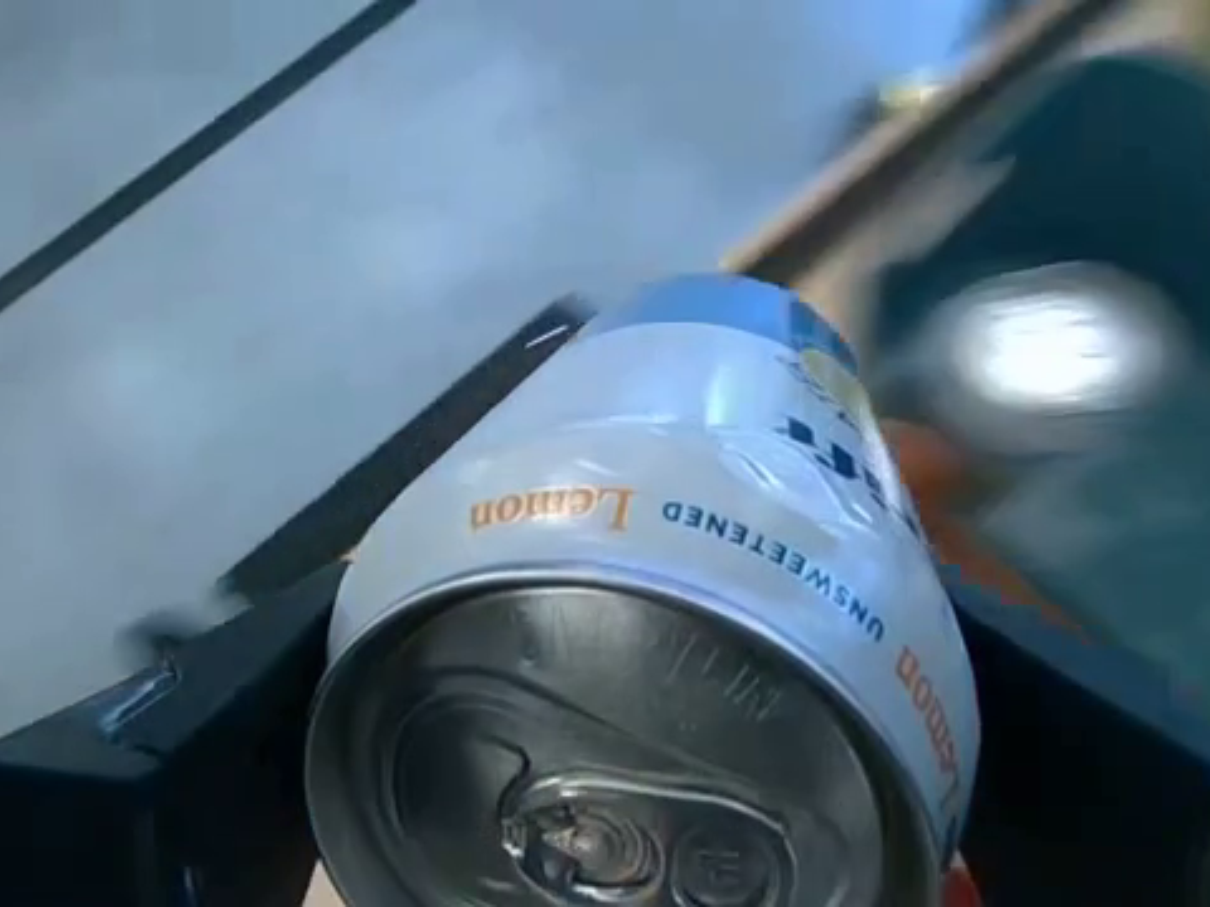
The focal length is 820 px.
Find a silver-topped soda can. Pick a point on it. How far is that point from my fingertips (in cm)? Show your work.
Where the fingertips would meet: at (599, 604), depth ≈ 11.0 cm
Silver-topped soda can: at (649, 696), depth ≈ 6.8 cm
Forward = object depth − fingertip depth = 6.8 − 11.0 = -4.2 cm
Right of the fingertips ≈ 0.0 cm
Down from the fingertips ≈ 0.0 cm
Straight-line distance = √(forward² + right² + down²) = √((-4.2)² + 0.0² + 0.0²) = 4.2 cm
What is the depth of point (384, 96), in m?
1.613
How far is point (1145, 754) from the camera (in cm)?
6.0
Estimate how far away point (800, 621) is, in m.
0.065
